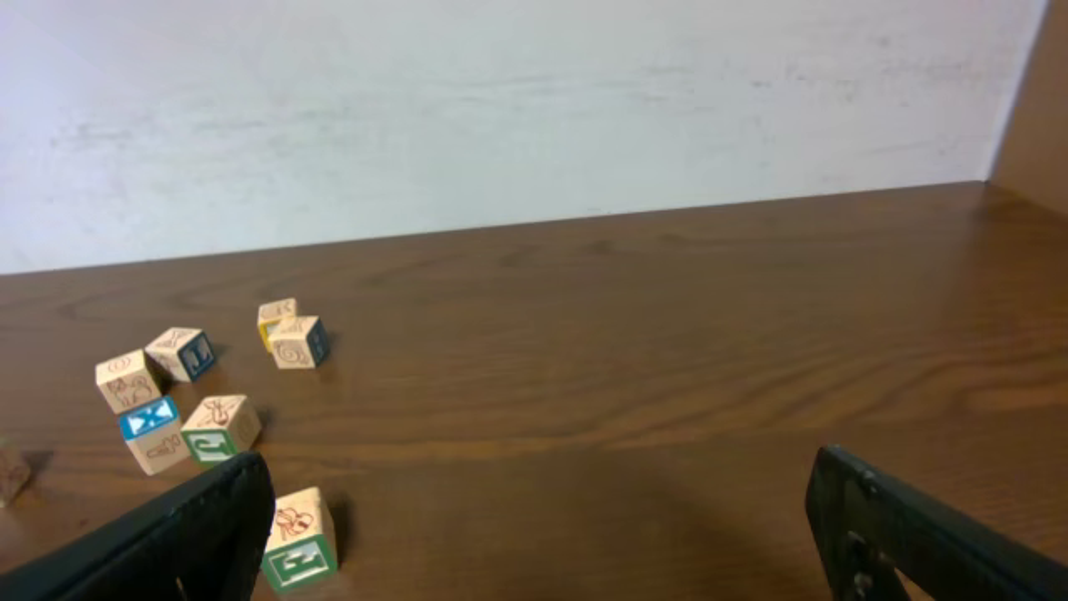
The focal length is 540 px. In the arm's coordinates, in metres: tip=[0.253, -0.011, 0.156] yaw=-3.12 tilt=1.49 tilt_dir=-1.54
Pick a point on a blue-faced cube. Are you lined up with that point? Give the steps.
Blue-faced cube: pixel (151, 426)
Going straight down, the gripper lands: below the image
Error right in the image ≈ -0.243 m
Error up in the image ≈ 0.177 m
Image right, in the arm's axes = (cos(yaw), sin(yaw)) = (cos(-3.12), sin(-3.12)) = (-1.000, -0.022)
Image up, in the arm's axes = (-sin(yaw), cos(yaw)) = (0.022, -1.000)
Move = error right × image right + error up × image up = -0.243 × (-1.000, -0.022) + 0.177 × (0.022, -1.000) = (0.247, -0.172) m
Goal = tip + move = (0.253, -0.011) + (0.247, -0.172) = (0.500, -0.183) m
Length of the move = √(0.247² + (-0.172)²) = 0.301 m
Lined up (within 0.02 m)? 0.301 ≥ 0.02, so no
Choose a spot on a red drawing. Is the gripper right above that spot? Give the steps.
Red drawing: pixel (294, 523)
Going straight down, the gripper lands: below the image
Error right in the image ≈ -0.127 m
Error up in the image ≈ 0.105 m
Image right, in the arm's axes = (cos(yaw), sin(yaw)) = (cos(-3.12), sin(-3.12)) = (-1.000, -0.022)
Image up, in the arm's axes = (-sin(yaw), cos(yaw)) = (0.022, -1.000)
Move = error right × image right + error up × image up = -0.127 × (-1.000, -0.022) + 0.105 × (0.022, -1.000) = (0.129, -0.102) m
Goal = tip + move = (0.253, -0.011) + (0.129, -0.102) = (0.382, -0.113) m
Length of the move = √(0.129² + (-0.102)²) = 0.164 m
Lined up (within 0.02 m)? 0.164 ≥ 0.02, so no
